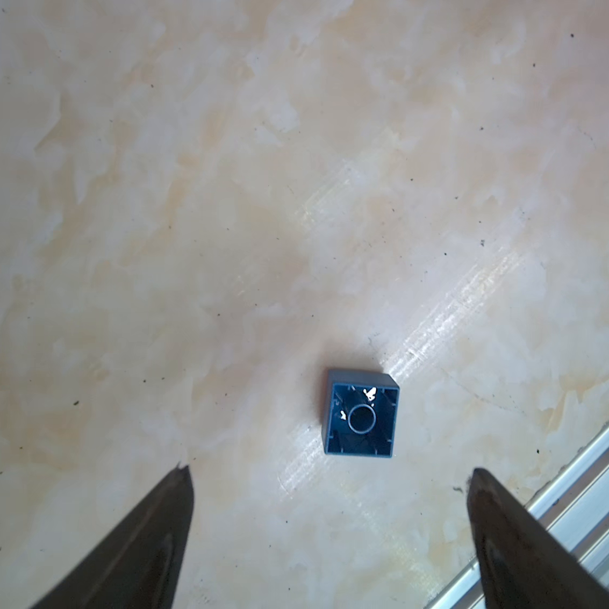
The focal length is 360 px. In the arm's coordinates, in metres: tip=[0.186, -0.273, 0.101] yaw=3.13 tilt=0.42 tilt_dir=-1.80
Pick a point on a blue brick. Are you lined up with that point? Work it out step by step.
Blue brick: pixel (360, 421)
Spot straight below the gripper: (309, 375)
Gap right in the image ~ 0.023 m
Gap up in the image ~ -0.015 m
Image right, in the arm's axes = (cos(yaw), sin(yaw)) = (cos(3.13), sin(3.13)) = (-1.000, 0.012)
Image up, in the arm's axes = (-sin(yaw), cos(yaw)) = (-0.012, -1.000)
Move = gap right * image right + gap up * image up = 0.023 * (-1.000, 0.012) + (-0.015) * (-0.012, -1.000) = (-0.023, 0.015) m
Target = tip + move = (0.186, -0.273) + (-0.023, 0.015) = (0.163, -0.258) m
Length of the move = sqrt((-0.023)**2 + 0.015**2) = 0.027 m
Lined up (within 0.02 m)? 0.027 >= 0.02, so no
